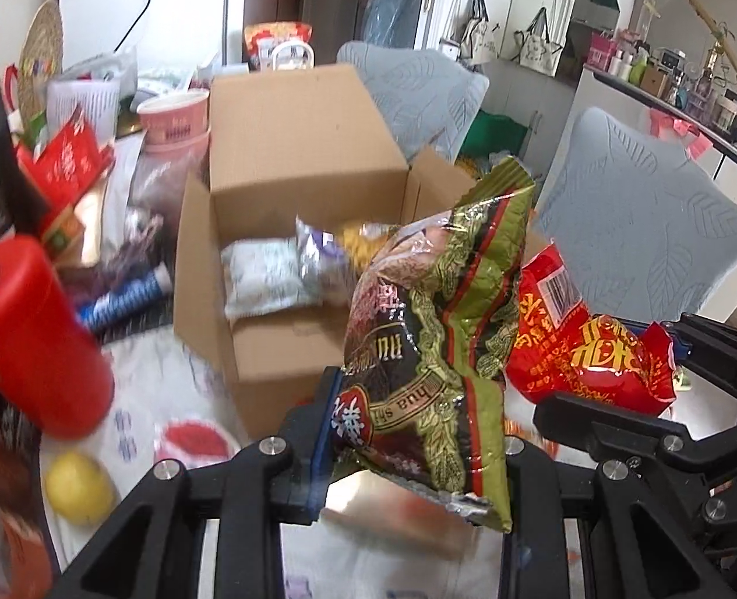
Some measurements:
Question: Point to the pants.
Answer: I can't see the pants here.

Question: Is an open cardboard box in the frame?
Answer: Yes.

